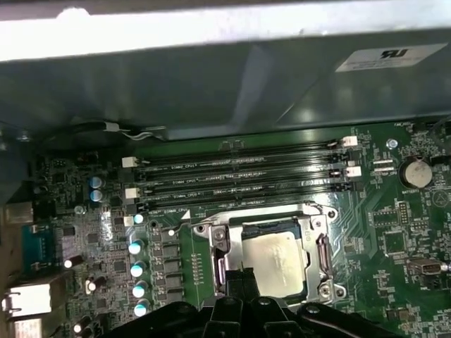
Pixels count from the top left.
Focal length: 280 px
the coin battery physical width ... 2.3 cm
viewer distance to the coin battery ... 20.0 cm
